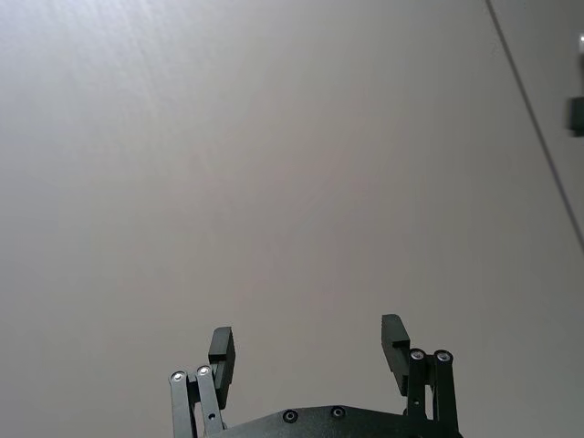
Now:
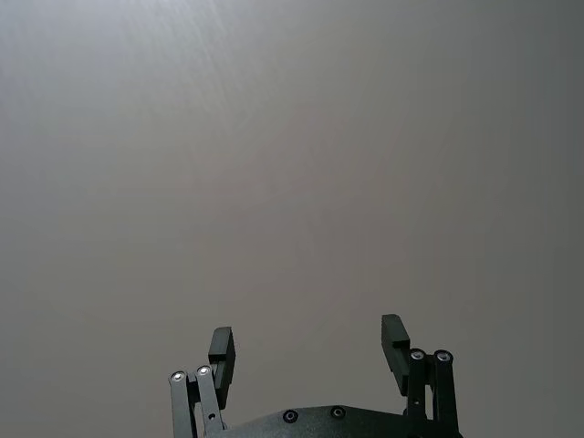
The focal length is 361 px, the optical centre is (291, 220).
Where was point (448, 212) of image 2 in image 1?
[343, 186]
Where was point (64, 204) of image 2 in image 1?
out of view
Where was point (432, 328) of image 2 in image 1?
[330, 286]
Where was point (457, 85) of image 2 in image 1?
[351, 76]
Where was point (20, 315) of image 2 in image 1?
out of view
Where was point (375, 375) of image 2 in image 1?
[281, 328]
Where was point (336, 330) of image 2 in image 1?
[245, 290]
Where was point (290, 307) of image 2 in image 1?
[203, 270]
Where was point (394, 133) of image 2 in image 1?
[297, 116]
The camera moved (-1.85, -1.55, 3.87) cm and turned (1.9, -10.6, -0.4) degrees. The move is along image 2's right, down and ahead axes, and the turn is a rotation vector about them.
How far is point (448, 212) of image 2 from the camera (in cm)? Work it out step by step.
Match in image 1: (343, 186)
Lens distortion: small
Without the rotation = (343, 186) rotated by (-1.9, 10.6, 0.4) degrees = (414, 197)
Disparity in x = 414 - 448 = -34 px
Pixels from centre = 414 - 291 = 123 px
Depth = (focal length × move right - pixels from centre × move ahead) / disparity = (361 × (-1.85) - 123 × 3.87) / (-34) = (-667.85 - 476.01) / (-34) = -1143.86 / (-34) = 33.6 cm
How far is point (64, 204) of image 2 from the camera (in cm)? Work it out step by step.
Match in image 1: out of view, so can't triangulate
Depth ≈ 28.2 cm
